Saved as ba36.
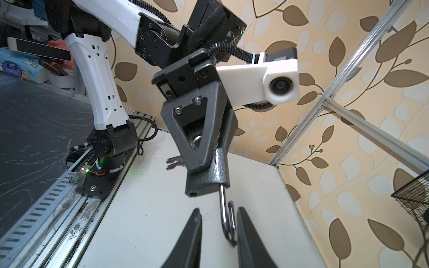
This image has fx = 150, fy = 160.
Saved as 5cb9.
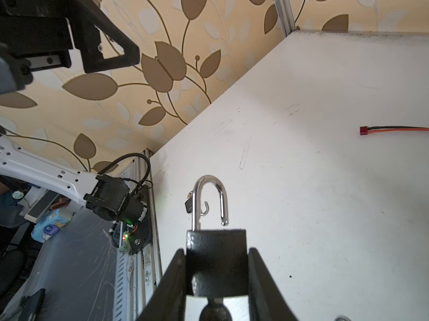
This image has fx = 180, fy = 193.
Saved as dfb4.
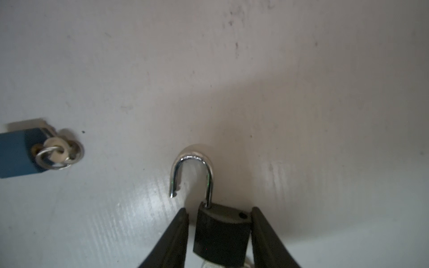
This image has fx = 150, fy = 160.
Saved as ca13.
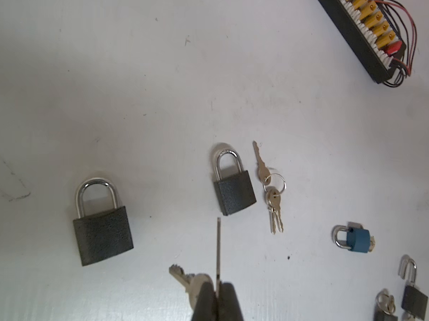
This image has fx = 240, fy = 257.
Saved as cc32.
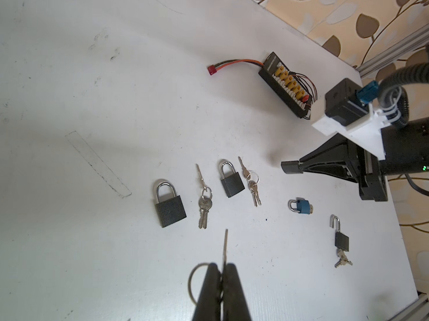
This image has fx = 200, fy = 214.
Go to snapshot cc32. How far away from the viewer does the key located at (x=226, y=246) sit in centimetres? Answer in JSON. {"result_cm": 27.8}
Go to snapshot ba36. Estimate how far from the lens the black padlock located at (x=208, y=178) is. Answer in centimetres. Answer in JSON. {"result_cm": 10.2}
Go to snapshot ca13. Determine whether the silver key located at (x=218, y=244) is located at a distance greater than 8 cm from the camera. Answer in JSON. {"result": true}
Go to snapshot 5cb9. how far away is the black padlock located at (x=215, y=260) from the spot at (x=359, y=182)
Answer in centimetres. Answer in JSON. {"result_cm": 29.4}
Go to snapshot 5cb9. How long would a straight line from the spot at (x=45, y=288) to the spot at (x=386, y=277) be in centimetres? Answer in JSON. {"result_cm": 85.8}
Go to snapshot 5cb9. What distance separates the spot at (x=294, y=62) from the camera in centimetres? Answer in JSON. {"result_cm": 54.3}
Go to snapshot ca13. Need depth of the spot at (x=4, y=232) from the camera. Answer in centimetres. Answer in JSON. {"result_cm": 14.5}
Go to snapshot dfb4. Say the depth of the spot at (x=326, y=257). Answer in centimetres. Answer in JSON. {"result_cm": 10.1}
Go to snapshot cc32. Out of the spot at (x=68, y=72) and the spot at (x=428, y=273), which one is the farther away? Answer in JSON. {"result": "spot at (x=428, y=273)"}
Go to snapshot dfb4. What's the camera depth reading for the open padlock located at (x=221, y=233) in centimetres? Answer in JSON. {"result_cm": 8.4}
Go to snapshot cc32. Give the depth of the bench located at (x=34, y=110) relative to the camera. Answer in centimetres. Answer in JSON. {"result_cm": 21.5}
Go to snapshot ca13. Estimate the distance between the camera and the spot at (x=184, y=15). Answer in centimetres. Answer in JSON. {"result_cm": 20.9}
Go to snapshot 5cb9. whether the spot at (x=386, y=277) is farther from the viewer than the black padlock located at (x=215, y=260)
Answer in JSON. {"result": true}
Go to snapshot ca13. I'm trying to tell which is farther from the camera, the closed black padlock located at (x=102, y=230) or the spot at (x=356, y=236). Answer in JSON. {"result": "spot at (x=356, y=236)"}
